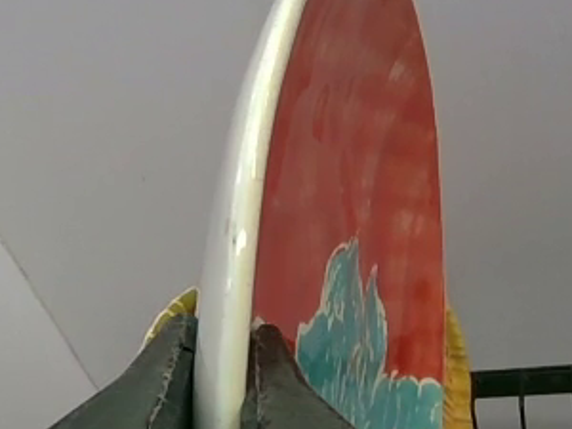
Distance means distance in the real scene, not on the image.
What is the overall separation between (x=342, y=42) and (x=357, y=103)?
0.075ft

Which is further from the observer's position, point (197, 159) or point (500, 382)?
point (197, 159)

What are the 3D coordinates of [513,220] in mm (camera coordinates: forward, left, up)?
(382, -114, -3)

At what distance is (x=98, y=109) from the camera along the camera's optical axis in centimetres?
39.2

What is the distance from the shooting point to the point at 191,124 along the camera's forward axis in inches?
15.27

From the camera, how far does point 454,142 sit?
0.366 metres

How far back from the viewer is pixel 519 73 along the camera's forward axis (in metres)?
0.344

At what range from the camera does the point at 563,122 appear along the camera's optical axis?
0.352m

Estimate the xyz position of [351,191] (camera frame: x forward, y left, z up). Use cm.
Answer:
(21.9, -1.9, 0.6)

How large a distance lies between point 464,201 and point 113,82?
188mm

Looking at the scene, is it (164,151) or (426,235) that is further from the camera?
(164,151)

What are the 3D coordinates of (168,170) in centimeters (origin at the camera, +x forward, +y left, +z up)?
(40.4, 6.3, 2.3)

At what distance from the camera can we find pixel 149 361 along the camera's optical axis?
11.8 centimetres

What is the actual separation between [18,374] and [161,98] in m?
0.189

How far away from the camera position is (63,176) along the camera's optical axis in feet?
1.369

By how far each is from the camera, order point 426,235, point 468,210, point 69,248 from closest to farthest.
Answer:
1. point 426,235
2. point 468,210
3. point 69,248

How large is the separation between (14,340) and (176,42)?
0.206m

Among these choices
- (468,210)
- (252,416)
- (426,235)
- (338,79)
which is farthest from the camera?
(468,210)

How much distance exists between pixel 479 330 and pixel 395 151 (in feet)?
0.682

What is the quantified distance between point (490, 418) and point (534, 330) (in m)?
0.064

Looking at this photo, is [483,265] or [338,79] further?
[483,265]

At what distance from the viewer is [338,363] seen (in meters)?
0.218

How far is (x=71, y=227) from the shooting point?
434 millimetres
